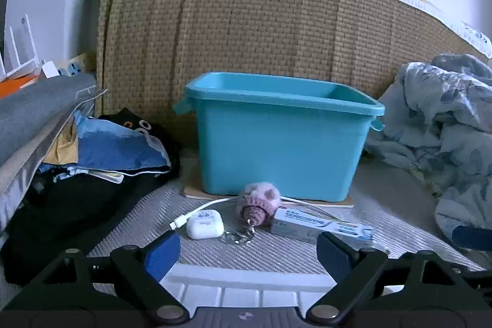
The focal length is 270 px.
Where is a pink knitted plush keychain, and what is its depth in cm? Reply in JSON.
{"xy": [259, 204], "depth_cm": 30.5}
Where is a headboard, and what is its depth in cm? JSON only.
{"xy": [251, 22], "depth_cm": 49.4}
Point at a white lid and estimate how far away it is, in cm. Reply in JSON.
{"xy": [247, 283], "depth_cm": 21.7}
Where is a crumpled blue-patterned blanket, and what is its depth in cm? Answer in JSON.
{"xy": [470, 131], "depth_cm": 29.5}
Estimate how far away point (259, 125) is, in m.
0.32
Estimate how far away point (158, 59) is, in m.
0.50
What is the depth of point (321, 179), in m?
0.36
